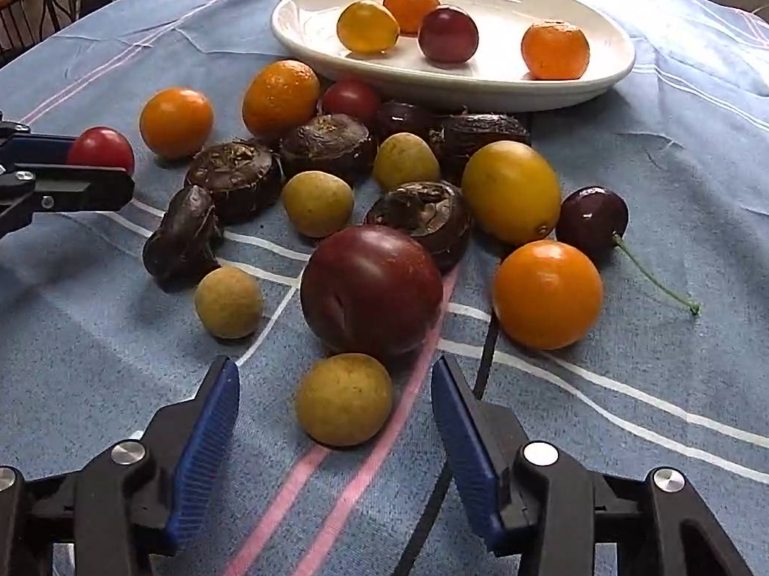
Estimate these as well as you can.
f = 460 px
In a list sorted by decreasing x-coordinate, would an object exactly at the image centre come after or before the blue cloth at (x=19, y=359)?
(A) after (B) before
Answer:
B
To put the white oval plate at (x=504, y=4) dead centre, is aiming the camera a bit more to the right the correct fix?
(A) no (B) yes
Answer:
B
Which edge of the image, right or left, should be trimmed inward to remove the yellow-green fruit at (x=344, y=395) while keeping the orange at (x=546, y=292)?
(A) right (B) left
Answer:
B
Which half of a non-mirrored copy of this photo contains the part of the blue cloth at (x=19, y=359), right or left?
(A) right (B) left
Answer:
B
